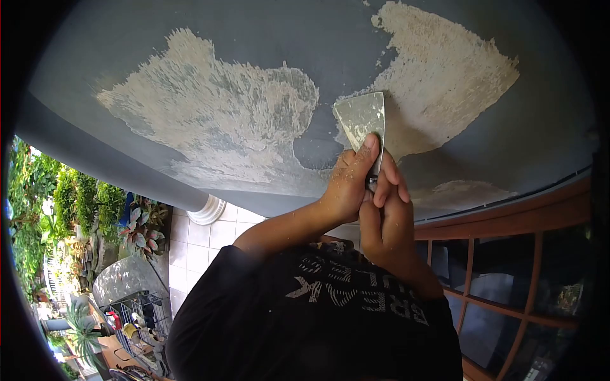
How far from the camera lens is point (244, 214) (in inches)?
73.61

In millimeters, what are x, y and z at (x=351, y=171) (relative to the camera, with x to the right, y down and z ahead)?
(46, -27, 200)

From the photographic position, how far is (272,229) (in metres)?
0.305

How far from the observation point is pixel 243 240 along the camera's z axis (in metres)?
0.338

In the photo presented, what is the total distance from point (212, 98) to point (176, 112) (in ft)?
0.251

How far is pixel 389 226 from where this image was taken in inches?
7.65

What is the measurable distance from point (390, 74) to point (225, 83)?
16.8 cm

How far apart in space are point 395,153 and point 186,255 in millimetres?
2100

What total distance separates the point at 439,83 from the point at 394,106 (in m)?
0.064

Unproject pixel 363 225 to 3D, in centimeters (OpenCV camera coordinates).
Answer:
(6.1, 3.2, 20.7)

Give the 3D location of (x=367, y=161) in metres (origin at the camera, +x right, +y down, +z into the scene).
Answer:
(0.062, -0.036, 0.194)

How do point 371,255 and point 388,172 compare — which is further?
point 371,255

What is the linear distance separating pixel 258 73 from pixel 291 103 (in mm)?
58

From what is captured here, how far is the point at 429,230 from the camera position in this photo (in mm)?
960

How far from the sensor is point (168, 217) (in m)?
1.714

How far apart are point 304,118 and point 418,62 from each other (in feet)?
0.524

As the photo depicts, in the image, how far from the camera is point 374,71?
146 millimetres

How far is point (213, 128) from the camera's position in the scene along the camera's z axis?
270mm

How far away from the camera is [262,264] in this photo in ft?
0.822
